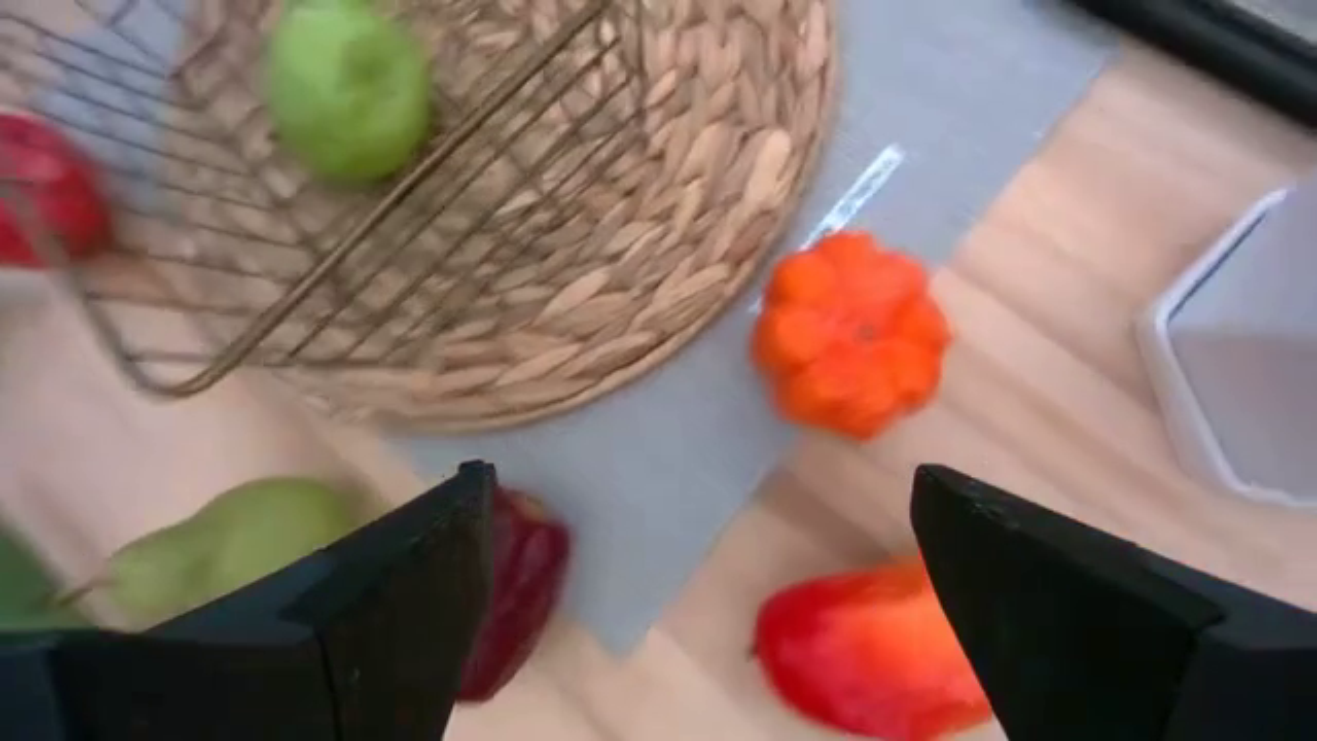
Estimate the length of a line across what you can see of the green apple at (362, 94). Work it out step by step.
Real size ~ 7.6 cm
Opposite edges: (264, 94), (431, 94)
Apparent size = 431 - 264 = 167 px
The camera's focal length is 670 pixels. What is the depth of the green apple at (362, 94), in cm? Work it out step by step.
Depth = focal length * real size / apparent size = 670 * 7.6 / 167 = 30.5 cm
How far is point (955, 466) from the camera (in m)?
0.285
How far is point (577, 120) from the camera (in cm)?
32.9
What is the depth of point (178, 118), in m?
0.375
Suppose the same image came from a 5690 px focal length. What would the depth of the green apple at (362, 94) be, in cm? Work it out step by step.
Depth = focal length * real size / apparent size = 5690 * 7.6 / 167 = 258.9 cm
